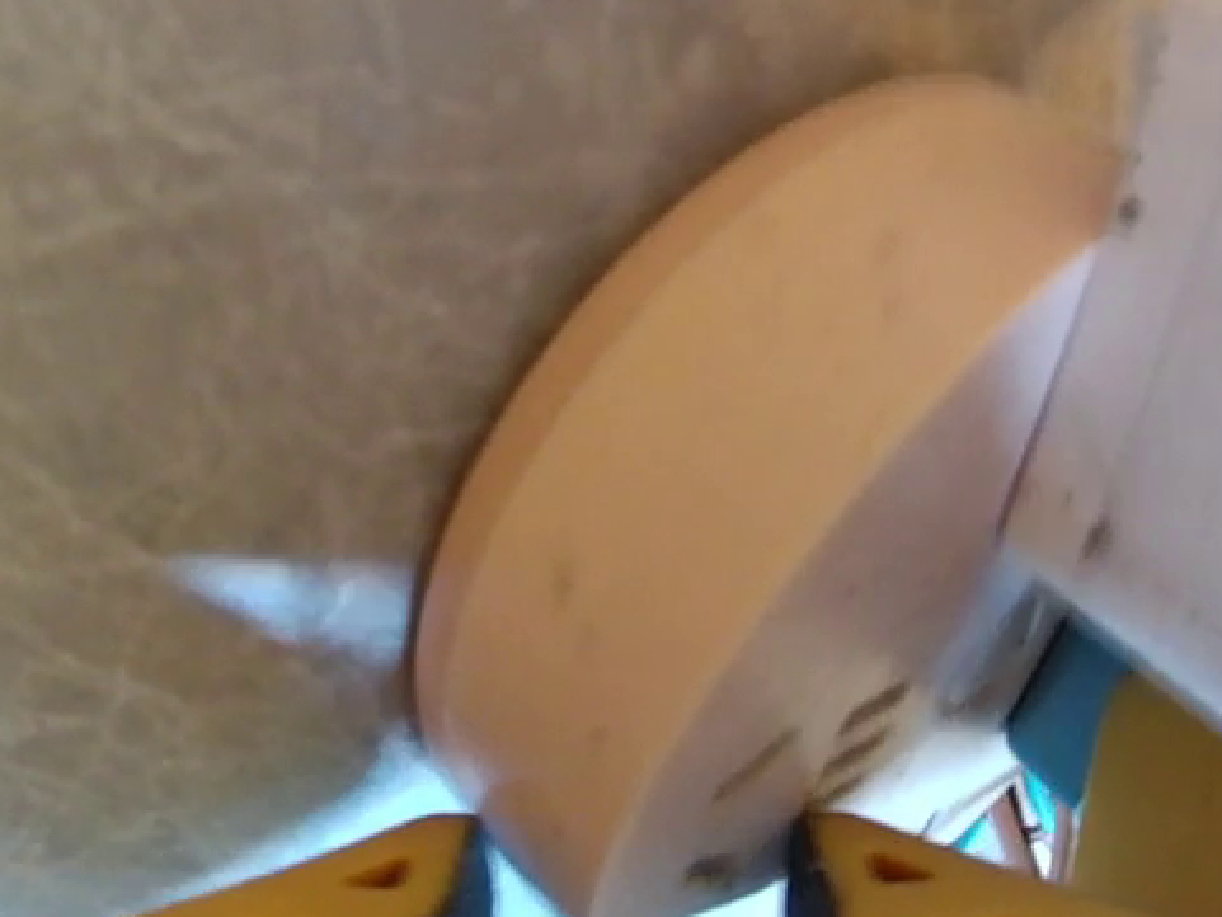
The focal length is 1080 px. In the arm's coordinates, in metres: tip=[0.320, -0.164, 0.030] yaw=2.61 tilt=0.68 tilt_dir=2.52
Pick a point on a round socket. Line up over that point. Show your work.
Round socket: at (735, 511)
Spot straight below the gripper: (643, 830)
Error right in the picture ≈ 0.003 m
Error up in the picture ≈ 0.041 m
Picture right, in the arm's axes = (cos(yaw), sin(yaw)) = (cos(2.61), sin(2.61)) = (-0.862, 0.507)
Picture up, in the arm's axes = (-sin(yaw), cos(yaw)) = (-0.507, -0.862)
Move = error right · picture right + error up · picture up = 0.003 · (-0.862, 0.507) + 0.041 · (-0.507, -0.862) = (-0.023, -0.034) m
Target = tip + move = (0.320, -0.164) + (-0.023, -0.034) = (0.297, -0.198) m
Distance to move = √((-0.023)² + (-0.034)²) = 0.041 m
Lined up before moving (within 0.02 m)? 0.041 ≥ 0.02, so no
